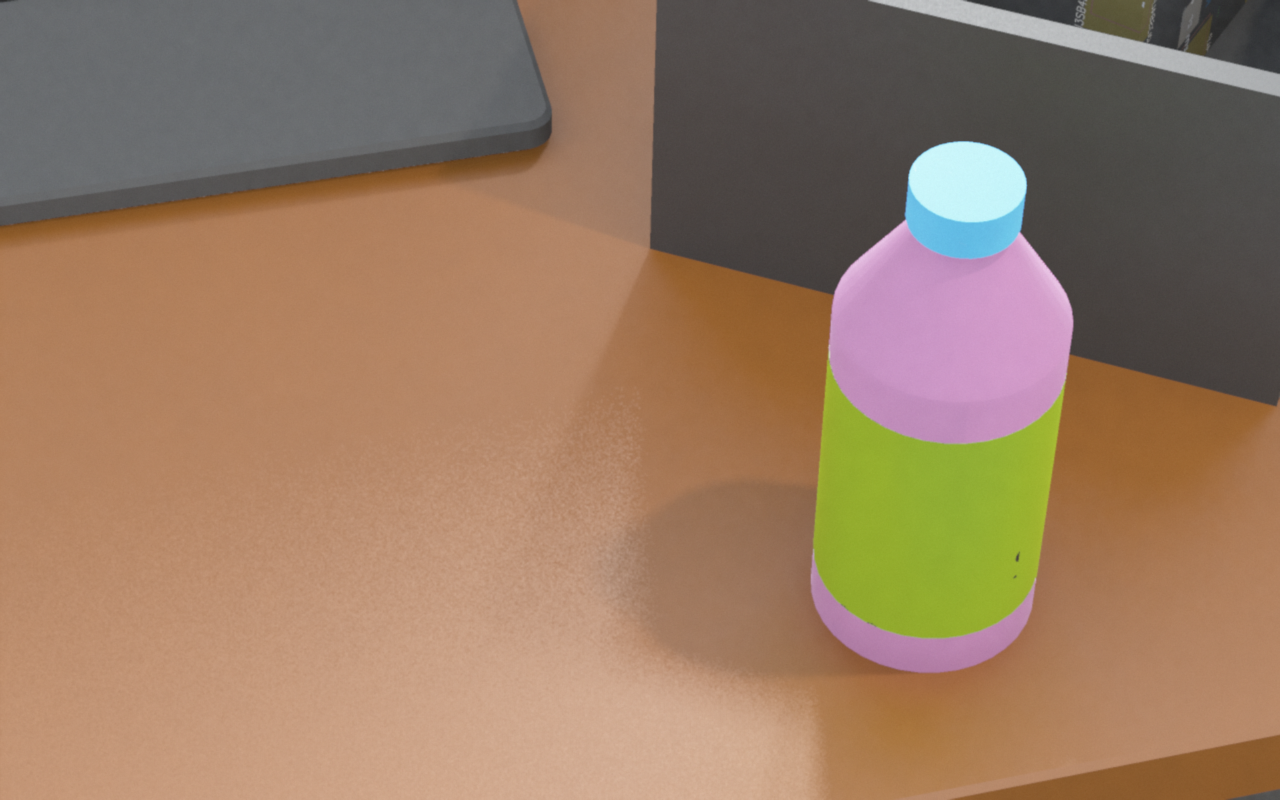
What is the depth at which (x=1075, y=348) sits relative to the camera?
3.662ft

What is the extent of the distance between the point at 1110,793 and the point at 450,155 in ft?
1.007

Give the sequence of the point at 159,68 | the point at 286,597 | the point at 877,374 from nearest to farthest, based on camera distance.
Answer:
the point at 877,374
the point at 286,597
the point at 159,68

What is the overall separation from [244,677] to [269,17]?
0.269 m

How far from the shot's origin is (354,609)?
104.4 cm

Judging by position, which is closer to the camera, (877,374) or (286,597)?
(877,374)

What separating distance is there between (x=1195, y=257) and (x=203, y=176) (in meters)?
0.312

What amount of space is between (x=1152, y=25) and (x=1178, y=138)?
0.348 ft

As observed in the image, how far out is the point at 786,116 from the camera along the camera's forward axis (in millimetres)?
1089

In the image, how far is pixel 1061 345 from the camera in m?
0.963

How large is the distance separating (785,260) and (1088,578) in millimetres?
147

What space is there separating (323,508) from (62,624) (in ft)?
0.277

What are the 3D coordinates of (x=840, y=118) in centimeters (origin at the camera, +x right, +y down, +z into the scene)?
(5.9, -8.3, 108.2)

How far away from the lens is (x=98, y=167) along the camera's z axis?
45.32 inches

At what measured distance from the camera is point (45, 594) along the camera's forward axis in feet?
3.430

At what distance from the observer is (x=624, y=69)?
1206 mm

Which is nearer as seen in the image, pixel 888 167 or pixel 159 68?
pixel 888 167

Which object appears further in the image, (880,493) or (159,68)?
(159,68)

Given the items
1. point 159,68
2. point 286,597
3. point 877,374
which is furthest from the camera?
point 159,68

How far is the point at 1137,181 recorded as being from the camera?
1061 millimetres

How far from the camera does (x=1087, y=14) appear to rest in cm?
114.0

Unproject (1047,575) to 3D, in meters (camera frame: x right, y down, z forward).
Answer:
(0.118, 0.051, 1.057)

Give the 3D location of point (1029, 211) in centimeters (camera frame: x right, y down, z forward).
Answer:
(11.5, -5.6, 108.3)
